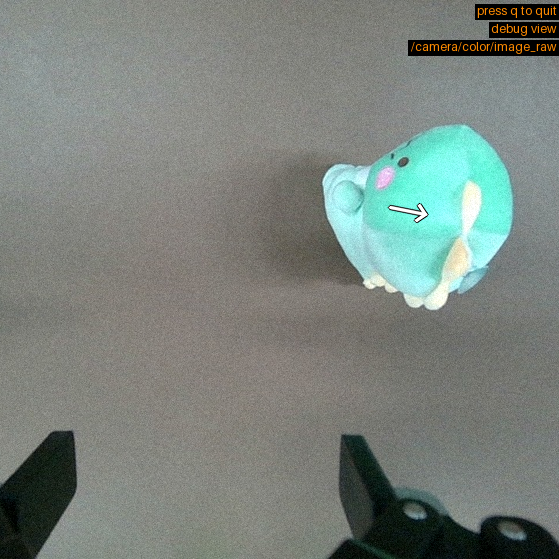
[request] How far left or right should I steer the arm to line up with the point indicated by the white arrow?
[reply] 0.137 meters to the right
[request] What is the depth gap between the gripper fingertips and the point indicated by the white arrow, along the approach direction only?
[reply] 0.151 meters
